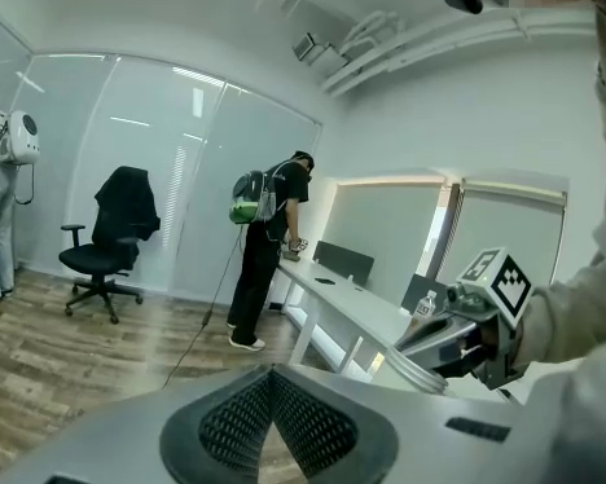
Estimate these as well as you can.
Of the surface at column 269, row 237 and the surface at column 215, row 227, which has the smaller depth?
the surface at column 269, row 237
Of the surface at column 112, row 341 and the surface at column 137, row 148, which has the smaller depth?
the surface at column 112, row 341
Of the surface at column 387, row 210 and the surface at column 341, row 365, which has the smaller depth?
the surface at column 341, row 365
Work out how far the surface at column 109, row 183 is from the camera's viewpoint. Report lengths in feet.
approximately 4.0 ft
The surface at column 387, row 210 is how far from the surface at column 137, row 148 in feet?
approximately 7.7 ft
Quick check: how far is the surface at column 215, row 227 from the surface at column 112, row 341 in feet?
approximately 4.5 ft
